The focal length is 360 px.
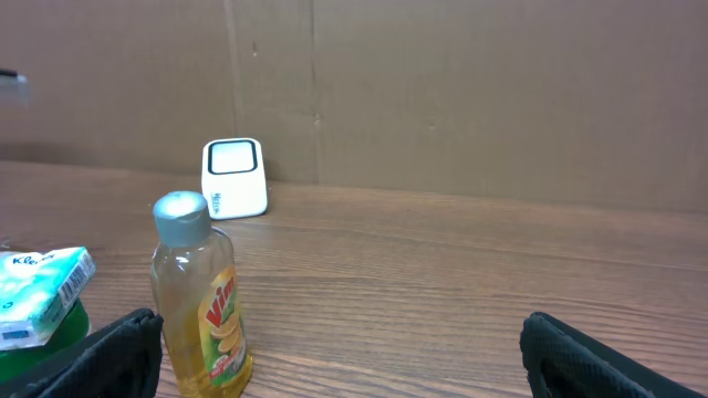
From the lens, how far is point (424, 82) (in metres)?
0.554

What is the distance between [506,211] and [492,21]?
0.921 ft

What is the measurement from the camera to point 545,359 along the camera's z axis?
8.5cm

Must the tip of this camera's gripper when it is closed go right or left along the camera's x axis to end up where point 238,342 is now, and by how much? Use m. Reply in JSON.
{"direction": "left", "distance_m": 0.083}

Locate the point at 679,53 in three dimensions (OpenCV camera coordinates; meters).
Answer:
(0.442, -0.193, 0.478)

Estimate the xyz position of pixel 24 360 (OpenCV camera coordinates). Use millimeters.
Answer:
(-200, 100, 219)

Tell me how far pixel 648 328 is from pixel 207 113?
0.684 meters

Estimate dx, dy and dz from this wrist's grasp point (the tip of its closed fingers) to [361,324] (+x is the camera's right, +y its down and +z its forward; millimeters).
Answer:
(10, 88, 250)

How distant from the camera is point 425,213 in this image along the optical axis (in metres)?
0.556

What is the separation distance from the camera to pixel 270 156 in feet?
2.159

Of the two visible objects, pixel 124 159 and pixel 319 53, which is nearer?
pixel 319 53

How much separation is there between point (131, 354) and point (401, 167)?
56.2cm

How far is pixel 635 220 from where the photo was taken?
1.767ft

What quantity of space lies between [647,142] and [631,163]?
0.036 m

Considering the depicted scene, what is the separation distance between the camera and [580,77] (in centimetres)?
51.2

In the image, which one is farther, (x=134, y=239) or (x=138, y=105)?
(x=138, y=105)

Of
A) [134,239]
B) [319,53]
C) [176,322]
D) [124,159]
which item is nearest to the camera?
[176,322]

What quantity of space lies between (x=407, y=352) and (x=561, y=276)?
0.727 feet

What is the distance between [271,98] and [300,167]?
0.129 m

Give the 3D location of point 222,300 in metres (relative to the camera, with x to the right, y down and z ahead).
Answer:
(-0.086, 0.069, 0.240)

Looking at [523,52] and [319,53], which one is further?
[319,53]

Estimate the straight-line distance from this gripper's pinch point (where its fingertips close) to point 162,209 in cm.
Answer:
16.5

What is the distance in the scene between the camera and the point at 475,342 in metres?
0.326

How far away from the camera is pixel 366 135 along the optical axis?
60.7cm

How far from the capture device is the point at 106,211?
55.2 centimetres

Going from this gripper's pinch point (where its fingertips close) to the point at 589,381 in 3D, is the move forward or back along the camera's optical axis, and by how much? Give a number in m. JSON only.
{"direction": "back", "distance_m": 0.024}

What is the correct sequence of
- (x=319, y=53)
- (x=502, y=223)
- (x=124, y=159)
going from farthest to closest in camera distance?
(x=124, y=159), (x=319, y=53), (x=502, y=223)
